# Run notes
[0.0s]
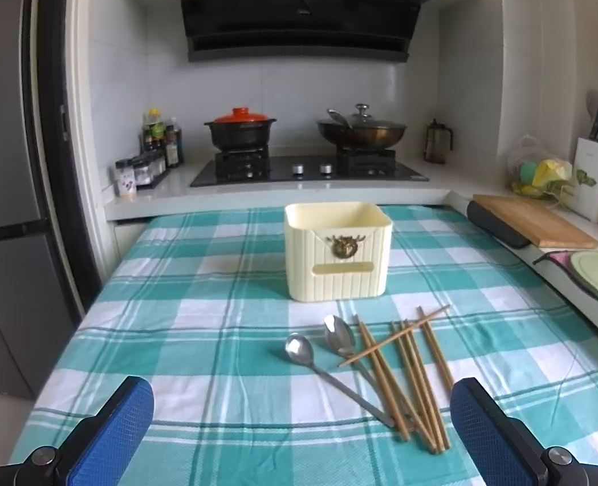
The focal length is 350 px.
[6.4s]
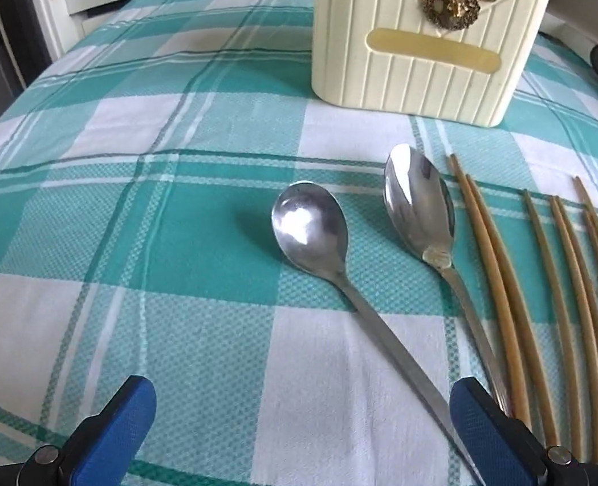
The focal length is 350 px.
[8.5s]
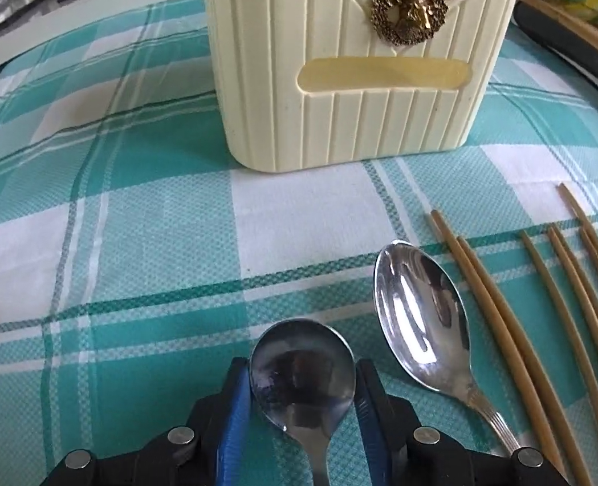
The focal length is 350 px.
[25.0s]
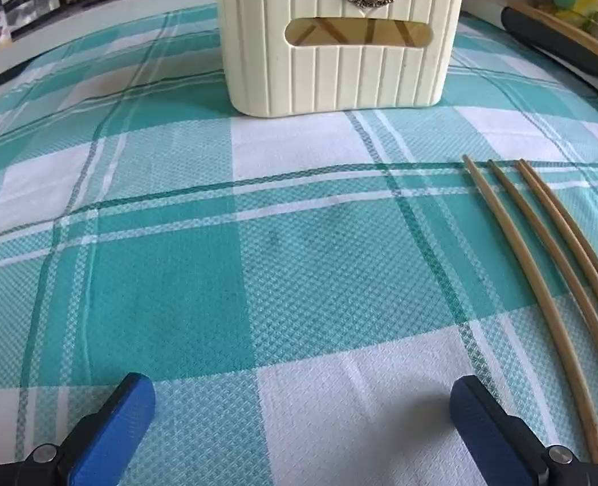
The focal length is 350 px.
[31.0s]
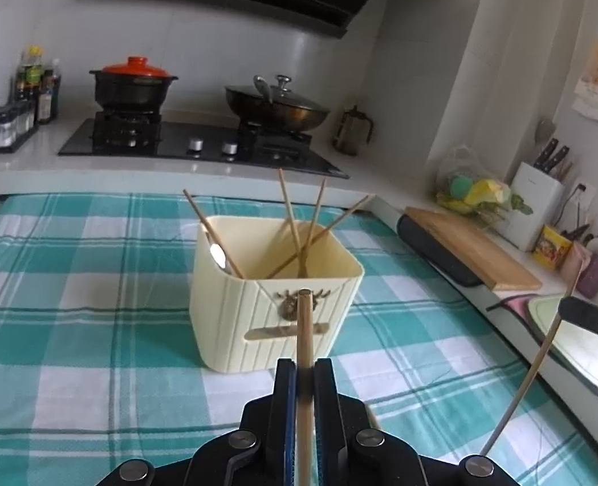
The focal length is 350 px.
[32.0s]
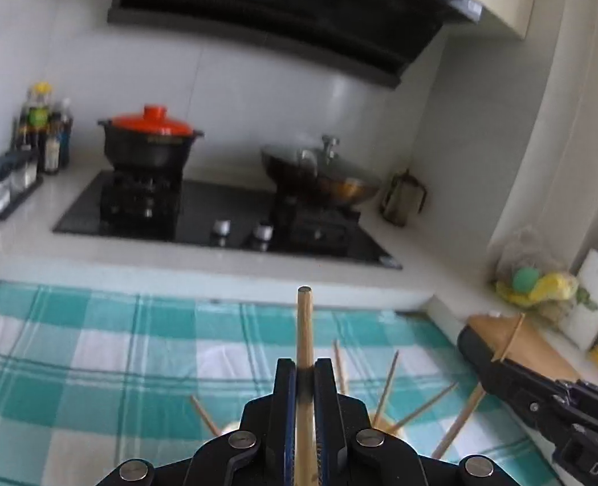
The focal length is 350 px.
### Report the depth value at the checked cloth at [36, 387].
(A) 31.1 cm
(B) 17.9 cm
A

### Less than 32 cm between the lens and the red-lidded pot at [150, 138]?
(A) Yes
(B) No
B

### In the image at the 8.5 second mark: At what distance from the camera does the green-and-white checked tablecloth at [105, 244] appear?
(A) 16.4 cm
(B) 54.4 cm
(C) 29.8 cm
A

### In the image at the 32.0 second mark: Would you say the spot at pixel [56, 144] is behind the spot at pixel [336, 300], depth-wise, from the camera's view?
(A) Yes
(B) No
A

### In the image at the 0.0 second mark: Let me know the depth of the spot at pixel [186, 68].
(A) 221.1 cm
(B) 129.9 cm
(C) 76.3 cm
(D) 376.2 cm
B

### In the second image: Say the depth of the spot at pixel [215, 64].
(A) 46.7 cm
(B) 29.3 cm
B

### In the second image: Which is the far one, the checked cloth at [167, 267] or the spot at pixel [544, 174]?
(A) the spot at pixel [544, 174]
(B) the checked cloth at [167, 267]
A

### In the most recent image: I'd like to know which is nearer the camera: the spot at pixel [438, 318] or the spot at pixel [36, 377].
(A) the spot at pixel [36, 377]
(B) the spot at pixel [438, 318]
A

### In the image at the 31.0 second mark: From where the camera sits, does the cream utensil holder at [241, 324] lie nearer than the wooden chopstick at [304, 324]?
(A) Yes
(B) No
B

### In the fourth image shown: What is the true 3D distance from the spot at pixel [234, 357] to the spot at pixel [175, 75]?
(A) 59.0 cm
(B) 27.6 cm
B

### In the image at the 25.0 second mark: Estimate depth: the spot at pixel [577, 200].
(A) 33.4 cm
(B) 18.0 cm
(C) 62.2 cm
B

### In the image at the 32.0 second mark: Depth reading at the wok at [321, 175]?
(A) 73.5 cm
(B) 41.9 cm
A

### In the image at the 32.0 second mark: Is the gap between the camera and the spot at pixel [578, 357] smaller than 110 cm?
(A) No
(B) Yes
B

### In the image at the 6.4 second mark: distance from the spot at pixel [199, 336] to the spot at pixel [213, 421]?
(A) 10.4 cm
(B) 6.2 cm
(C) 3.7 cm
C

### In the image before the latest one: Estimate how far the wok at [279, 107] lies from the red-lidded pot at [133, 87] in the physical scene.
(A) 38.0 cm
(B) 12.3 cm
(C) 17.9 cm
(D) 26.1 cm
A

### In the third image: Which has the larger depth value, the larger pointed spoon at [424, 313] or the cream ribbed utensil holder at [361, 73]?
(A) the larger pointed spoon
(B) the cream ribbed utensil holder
B

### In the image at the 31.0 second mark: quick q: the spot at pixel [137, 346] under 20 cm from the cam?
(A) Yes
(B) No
B

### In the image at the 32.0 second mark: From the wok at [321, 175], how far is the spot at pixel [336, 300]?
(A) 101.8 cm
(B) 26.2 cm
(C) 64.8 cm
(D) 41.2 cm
B

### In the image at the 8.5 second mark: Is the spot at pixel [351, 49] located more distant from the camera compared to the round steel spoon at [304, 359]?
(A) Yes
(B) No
A

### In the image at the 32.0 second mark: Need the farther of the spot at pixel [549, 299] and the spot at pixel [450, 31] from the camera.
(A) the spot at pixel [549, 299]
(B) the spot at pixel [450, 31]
B

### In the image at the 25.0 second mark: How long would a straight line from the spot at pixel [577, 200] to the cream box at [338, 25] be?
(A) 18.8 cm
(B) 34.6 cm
A

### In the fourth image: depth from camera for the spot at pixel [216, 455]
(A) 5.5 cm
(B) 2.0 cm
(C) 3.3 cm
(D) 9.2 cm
D

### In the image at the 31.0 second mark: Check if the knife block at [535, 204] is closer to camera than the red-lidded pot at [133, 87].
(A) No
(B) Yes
A

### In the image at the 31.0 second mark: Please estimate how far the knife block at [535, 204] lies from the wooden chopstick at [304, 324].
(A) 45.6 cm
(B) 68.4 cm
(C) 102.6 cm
C

